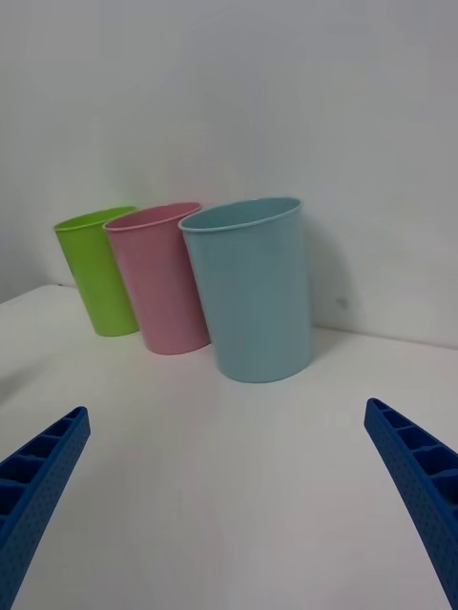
Question: Let me know the depth of the spot at pixel (401, 168).
A) 451 mm
B) 303 mm
C) 137 mm
D) 203 mm
Answer: A

Question: Let me know the depth of the light blue bin at (249, 286).
A) 454 mm
B) 207 mm
Answer: A

Question: Let me know the depth of the lime green bin at (96, 268).
A) 274 mm
B) 684 mm
C) 433 mm
Answer: B

Question: Let me know the depth of the spot at pixel (405, 232).
A) 905 mm
B) 481 mm
C) 136 mm
D) 255 mm
Answer: B

